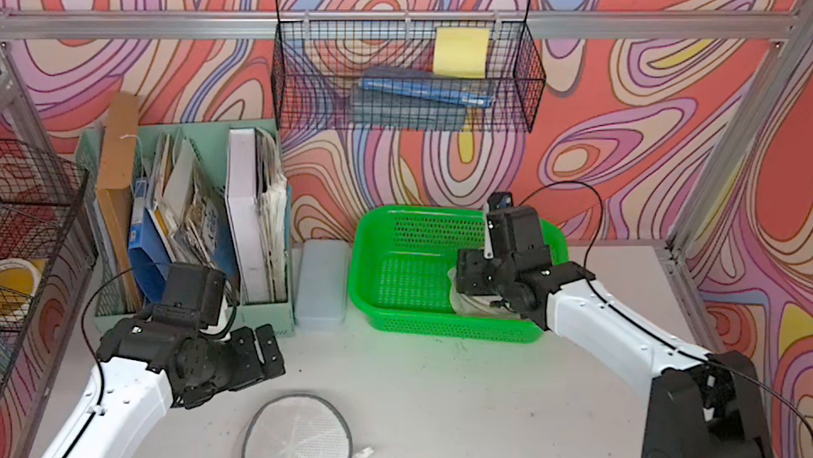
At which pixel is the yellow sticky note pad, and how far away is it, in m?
(459, 52), 0.905 m
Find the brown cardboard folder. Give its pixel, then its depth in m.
(119, 171), 0.858 m
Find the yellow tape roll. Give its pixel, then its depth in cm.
(5, 289), 71.3 cm
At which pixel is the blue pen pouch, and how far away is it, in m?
(406, 85), 0.892 m
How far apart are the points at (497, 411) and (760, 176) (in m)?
0.59
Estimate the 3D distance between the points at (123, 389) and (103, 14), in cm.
65.3
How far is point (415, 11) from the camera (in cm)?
92.1
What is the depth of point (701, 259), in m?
1.20
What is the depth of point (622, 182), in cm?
116.6
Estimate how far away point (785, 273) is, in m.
0.95
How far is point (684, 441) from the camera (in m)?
0.53
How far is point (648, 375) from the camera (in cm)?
56.2
